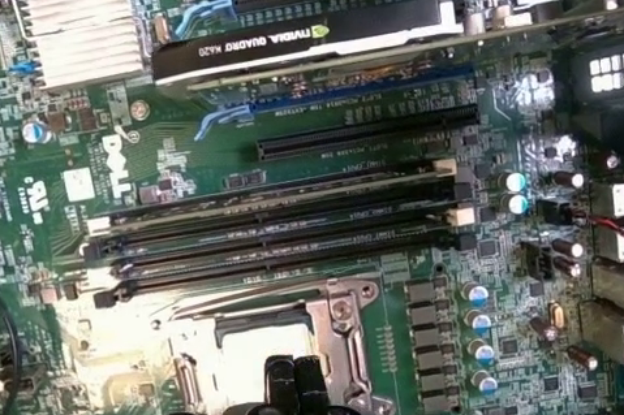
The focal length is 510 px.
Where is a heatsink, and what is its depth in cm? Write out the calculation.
Pixel: (77, 17)
Opposite edges: (28, 36), (131, 15)
Size in pixels = sqrt((131 - 28)^2 + (36 - 15)^2) = 105 px
Physical size ≈ 4.3 cm
Depth = focal length * physical size / size in pixels = 510 * 4.3 / 105 = 20.9 cm
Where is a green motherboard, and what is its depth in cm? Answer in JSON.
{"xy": [20, 206], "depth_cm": 22.4}
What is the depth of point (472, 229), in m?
0.218
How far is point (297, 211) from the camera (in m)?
0.218
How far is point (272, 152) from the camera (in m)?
0.207
